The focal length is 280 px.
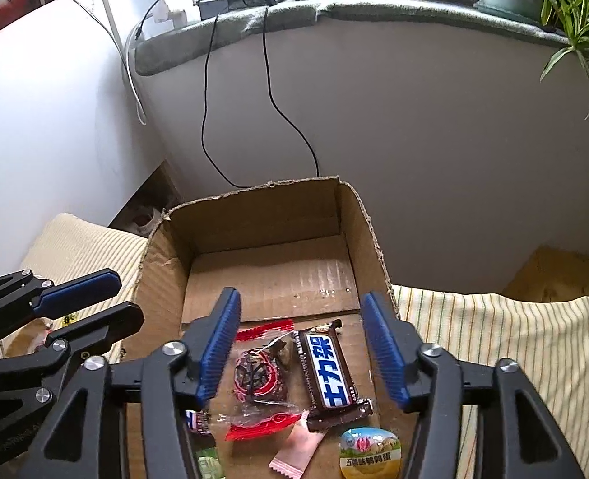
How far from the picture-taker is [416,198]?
49.7 cm

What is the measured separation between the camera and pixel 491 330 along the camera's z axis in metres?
0.170

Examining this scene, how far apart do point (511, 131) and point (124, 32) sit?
799 mm

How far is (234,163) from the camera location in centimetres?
57.9

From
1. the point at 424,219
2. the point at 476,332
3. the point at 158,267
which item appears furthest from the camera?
the point at 424,219

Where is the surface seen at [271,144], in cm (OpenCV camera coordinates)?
(-4.6, -18.2, 51.3)

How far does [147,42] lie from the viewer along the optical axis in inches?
15.95

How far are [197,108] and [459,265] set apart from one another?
2.278 ft

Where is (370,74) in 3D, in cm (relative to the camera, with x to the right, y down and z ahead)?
(11.3, -24.4, 35.0)

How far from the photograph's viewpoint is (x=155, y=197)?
2.446 ft

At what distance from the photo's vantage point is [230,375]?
7.47 inches

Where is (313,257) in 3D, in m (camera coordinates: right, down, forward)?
(0.017, 0.015, 0.244)

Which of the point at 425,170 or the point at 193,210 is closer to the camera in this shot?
the point at 193,210

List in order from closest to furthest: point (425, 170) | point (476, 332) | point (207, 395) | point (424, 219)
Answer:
point (207, 395), point (476, 332), point (425, 170), point (424, 219)

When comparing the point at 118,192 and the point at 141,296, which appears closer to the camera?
the point at 141,296

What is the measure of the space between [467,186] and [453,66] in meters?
0.226

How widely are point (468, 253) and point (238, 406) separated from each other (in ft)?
1.935

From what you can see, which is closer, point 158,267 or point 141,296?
point 141,296

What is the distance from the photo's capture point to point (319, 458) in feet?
0.456

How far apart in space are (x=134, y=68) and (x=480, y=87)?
67.5cm

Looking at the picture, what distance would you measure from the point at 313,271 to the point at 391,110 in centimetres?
30.5

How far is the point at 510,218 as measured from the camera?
43.8 centimetres

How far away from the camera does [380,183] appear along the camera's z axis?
19.84 inches
